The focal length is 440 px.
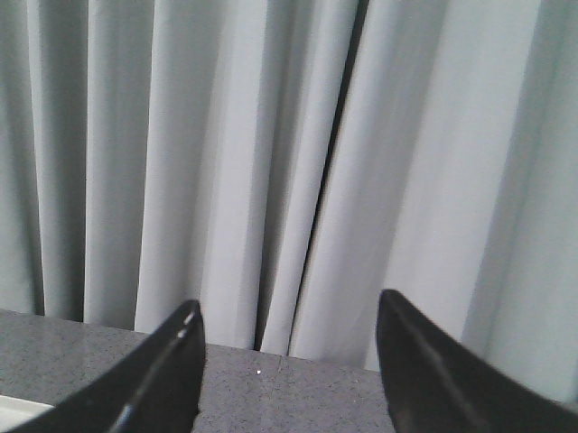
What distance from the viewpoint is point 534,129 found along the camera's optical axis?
599 millimetres

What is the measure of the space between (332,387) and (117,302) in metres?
0.368

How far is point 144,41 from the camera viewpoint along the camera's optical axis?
0.627 metres

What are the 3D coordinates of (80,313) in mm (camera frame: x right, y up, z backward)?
(-339, -177, -739)

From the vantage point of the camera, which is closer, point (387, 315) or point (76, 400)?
point (76, 400)

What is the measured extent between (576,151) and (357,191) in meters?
0.290

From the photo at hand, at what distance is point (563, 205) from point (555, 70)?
0.587ft

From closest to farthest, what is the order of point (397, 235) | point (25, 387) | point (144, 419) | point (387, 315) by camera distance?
point (144, 419) → point (387, 315) → point (25, 387) → point (397, 235)

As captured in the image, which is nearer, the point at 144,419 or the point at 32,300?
the point at 144,419

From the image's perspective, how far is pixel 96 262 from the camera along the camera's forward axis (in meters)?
0.689

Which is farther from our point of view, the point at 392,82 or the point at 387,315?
the point at 392,82

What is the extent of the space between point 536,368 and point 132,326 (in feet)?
2.030

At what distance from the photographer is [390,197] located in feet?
2.112

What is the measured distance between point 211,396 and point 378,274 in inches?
11.52

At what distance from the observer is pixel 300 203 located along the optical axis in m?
0.615

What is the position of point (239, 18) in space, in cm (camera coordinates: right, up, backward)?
(-6.0, 24.3, -57.9)

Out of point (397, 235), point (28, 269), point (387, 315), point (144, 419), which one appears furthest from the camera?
point (28, 269)

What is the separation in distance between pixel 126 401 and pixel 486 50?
24.29 inches

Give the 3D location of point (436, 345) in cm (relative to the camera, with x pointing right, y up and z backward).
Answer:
(2.8, -2.6, -8.4)

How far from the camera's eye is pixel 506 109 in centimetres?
56.6

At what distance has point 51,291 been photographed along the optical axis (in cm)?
70.3

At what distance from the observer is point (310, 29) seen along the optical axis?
0.596m

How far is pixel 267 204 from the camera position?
0.646 meters
